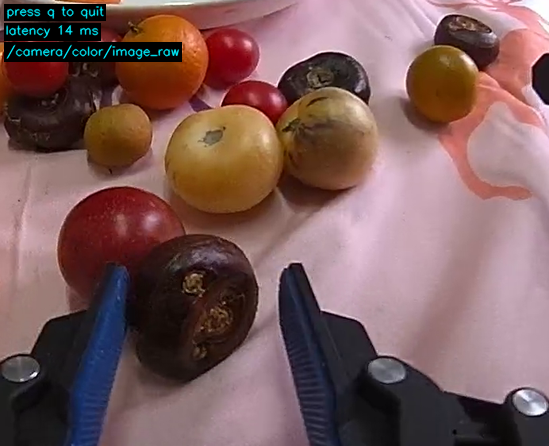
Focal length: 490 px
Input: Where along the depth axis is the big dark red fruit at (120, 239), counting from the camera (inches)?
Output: 5.1 in
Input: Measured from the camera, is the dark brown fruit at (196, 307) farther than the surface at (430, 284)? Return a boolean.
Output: false
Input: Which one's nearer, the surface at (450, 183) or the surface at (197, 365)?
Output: the surface at (197, 365)
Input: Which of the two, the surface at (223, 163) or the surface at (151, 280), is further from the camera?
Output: the surface at (223, 163)
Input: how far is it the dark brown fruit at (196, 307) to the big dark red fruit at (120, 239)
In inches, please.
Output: 1.1 in
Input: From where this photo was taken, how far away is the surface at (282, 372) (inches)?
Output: 5.5 in
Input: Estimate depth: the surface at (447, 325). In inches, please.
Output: 5.7 in
